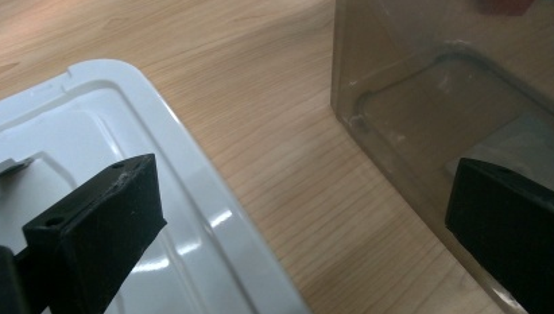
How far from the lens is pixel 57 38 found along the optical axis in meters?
0.226

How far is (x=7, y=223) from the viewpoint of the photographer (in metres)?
0.150

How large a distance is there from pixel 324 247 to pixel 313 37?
6.09 inches

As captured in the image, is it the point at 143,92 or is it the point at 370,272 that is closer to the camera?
the point at 370,272

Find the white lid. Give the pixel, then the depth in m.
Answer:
(80,128), 0.179 m

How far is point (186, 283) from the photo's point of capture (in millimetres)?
129

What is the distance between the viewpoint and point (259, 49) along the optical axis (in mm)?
213

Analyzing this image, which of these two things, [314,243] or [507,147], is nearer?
[314,243]

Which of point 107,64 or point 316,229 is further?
point 107,64

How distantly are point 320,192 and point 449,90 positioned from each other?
112mm

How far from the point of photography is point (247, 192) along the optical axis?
0.155 meters

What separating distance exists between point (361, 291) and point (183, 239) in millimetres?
86

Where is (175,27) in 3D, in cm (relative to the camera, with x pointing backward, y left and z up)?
(-22.8, 7.9, 10.2)

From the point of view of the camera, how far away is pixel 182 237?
14.1 centimetres

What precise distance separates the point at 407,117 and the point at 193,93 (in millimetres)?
136

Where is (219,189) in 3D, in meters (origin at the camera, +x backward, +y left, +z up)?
(-0.153, 0.030, -0.017)

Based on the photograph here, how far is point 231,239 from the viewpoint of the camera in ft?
0.455

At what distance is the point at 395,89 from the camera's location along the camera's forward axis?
7.44 inches
